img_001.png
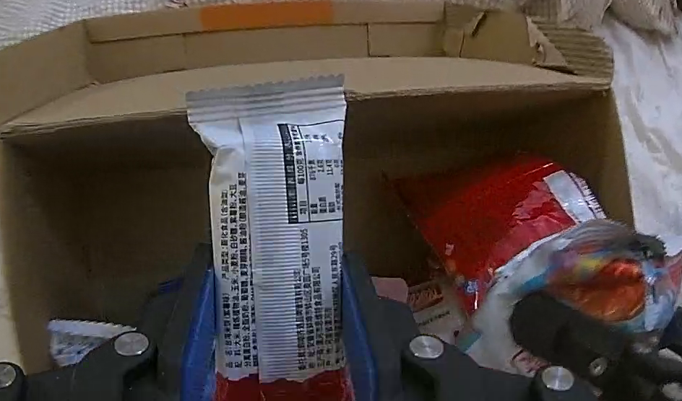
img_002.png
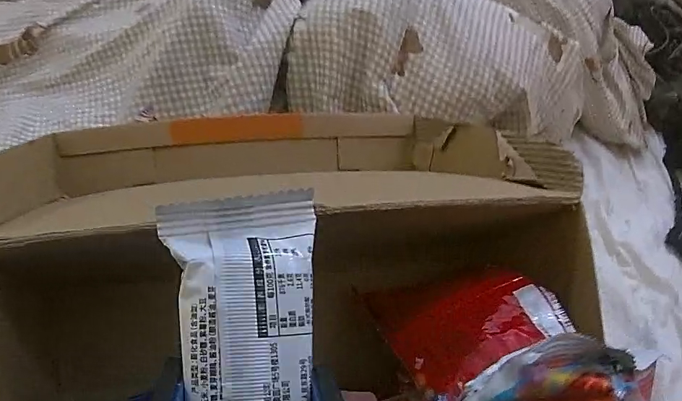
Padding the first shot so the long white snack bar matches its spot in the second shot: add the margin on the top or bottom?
top
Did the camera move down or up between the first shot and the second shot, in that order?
up
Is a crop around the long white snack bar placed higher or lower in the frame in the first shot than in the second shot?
higher
